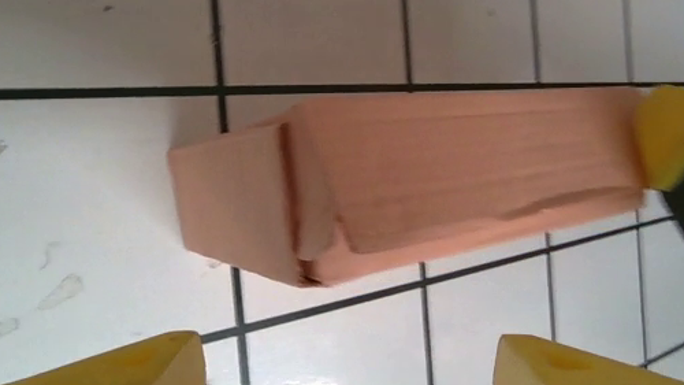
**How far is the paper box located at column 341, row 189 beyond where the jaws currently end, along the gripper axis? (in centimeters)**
3.8cm

